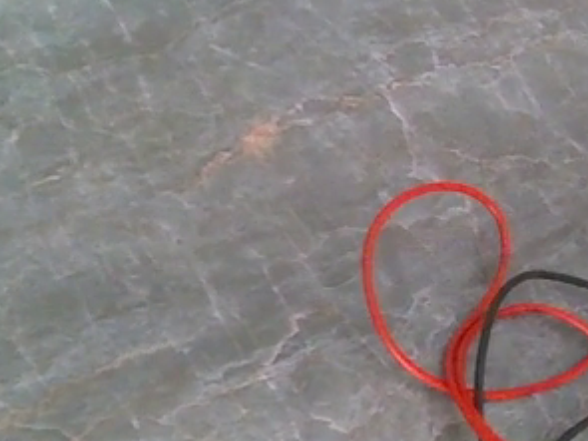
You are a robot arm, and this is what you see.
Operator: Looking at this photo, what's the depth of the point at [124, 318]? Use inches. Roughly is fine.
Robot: Its depth is about 10in.
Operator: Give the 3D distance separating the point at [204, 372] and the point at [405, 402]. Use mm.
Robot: roughly 67mm
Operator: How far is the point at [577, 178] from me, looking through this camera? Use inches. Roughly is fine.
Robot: It's about 13in away.
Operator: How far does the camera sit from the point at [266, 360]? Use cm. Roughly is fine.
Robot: Around 25cm.
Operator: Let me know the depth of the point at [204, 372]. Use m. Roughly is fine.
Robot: Approximately 0.25m.
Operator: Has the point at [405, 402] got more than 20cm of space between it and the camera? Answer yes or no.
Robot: yes
